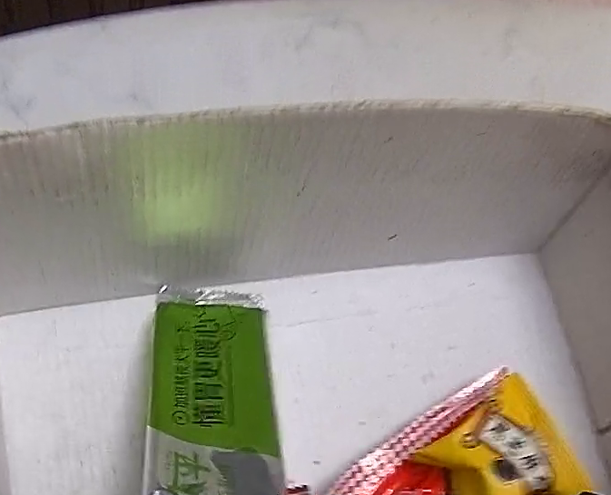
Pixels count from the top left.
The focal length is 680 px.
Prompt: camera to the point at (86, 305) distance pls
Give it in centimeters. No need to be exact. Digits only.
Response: 29

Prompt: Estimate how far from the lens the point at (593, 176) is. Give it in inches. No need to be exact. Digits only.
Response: 12

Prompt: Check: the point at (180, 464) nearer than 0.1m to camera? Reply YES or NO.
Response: NO

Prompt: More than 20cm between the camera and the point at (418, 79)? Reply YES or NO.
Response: YES

